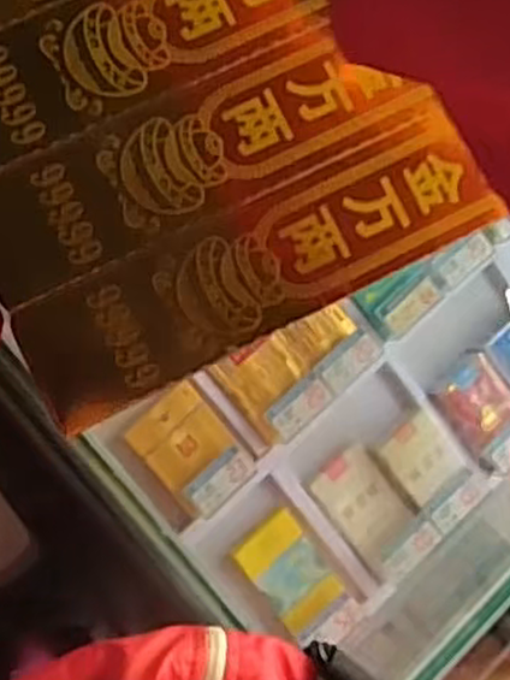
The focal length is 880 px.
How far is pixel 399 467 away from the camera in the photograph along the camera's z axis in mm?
730

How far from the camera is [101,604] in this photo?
1.207 m

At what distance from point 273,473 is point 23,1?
19.43 inches

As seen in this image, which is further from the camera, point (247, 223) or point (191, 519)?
point (191, 519)

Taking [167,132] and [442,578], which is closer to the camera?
[167,132]

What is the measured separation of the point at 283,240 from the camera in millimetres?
288

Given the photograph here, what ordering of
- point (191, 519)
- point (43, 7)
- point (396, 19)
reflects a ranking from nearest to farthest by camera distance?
1. point (396, 19)
2. point (43, 7)
3. point (191, 519)

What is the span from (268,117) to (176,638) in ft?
0.868

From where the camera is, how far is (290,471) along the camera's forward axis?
2.338 feet

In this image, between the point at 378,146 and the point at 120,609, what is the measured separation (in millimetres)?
1027

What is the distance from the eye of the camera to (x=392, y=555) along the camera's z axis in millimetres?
733

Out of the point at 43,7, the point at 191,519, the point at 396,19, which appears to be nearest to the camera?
the point at 396,19

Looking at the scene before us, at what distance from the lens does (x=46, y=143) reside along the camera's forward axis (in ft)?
0.892

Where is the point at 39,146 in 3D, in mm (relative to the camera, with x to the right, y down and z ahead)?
(-69, -62, 271)

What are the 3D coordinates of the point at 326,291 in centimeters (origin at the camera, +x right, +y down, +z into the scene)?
(2.3, -1.6, 29.2)

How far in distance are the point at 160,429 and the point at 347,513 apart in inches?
6.75

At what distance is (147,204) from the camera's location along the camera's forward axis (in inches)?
10.92

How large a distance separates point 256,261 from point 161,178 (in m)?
0.041

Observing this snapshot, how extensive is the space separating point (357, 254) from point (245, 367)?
0.412 metres

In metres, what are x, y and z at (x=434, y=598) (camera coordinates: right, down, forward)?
(0.136, 0.199, 0.729)

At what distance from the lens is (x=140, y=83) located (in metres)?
0.279

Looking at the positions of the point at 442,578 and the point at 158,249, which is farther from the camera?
the point at 442,578

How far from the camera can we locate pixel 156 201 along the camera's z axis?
0.279m
